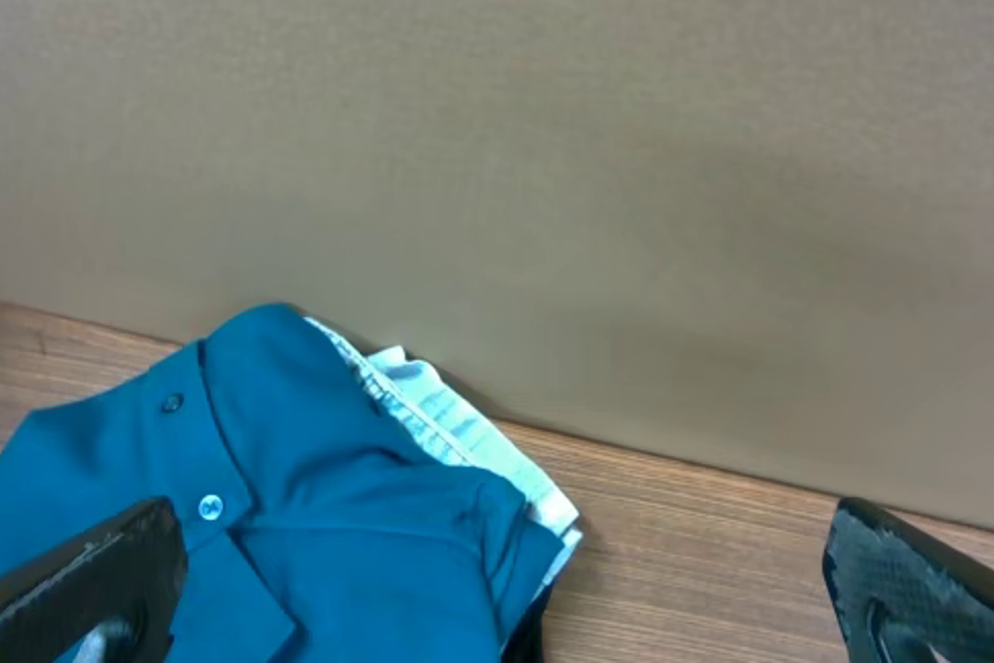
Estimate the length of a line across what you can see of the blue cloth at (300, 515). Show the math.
Real size ~ 26.6 cm
Edge pixels: (55, 408), (521, 612)
Size in the image = sqrt((521 - 55)**2 + (612 - 408)**2) = 509 px
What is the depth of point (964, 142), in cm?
22.3
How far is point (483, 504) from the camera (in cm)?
33.8
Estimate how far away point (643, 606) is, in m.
0.41
